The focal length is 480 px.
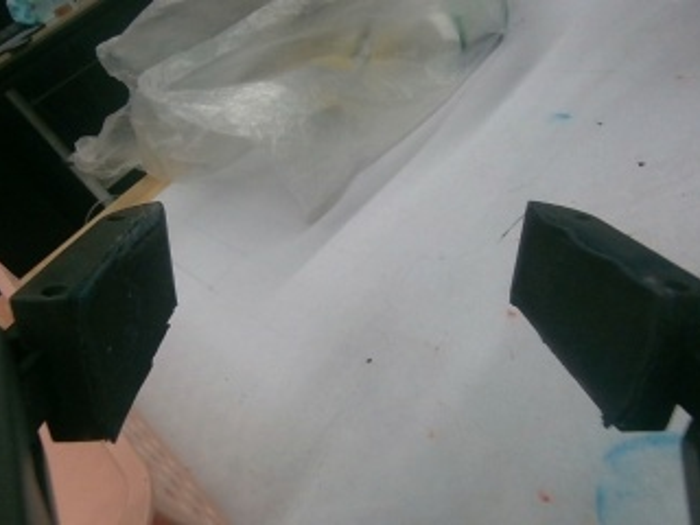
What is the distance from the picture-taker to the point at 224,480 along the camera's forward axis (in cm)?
19.5

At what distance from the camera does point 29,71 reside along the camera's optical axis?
87.9 centimetres

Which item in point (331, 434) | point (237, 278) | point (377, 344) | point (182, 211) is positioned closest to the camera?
point (331, 434)

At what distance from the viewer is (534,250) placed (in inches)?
4.06

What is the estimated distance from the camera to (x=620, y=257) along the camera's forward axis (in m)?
0.08

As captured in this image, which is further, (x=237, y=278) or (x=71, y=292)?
(x=237, y=278)

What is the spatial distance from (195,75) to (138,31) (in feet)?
0.19

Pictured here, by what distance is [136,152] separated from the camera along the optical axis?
0.41m

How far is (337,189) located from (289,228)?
39 millimetres

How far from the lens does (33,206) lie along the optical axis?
1473 mm

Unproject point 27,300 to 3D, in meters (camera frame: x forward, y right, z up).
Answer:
(0.066, -0.047, -0.006)

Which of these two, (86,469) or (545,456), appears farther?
(86,469)

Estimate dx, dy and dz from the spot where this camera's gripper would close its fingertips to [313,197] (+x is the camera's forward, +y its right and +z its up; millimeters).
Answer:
(178, -20, 34)

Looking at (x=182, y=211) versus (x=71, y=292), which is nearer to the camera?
(x=71, y=292)

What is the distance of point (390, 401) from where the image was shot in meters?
0.19

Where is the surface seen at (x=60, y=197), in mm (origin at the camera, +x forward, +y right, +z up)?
(1494, -952, 212)

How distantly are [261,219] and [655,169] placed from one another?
21.9 centimetres

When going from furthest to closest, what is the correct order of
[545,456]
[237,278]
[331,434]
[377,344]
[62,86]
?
[62,86]
[237,278]
[377,344]
[331,434]
[545,456]

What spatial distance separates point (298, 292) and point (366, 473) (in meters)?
0.11

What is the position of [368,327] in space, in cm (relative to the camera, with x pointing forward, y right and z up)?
(22.4, 0.8, -3.0)

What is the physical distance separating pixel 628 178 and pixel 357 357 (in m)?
0.15

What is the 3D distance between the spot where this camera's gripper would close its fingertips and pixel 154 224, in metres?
0.04

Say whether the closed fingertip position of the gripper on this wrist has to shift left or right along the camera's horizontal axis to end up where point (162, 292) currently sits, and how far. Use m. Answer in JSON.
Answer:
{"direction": "left", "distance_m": 0.038}

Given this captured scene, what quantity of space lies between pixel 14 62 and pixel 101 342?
1060mm

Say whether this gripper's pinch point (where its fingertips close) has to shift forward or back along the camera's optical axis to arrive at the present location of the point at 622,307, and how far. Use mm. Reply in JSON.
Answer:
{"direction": "back", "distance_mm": 27}

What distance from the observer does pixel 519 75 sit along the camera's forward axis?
0.32 metres

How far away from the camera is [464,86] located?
1.101 feet
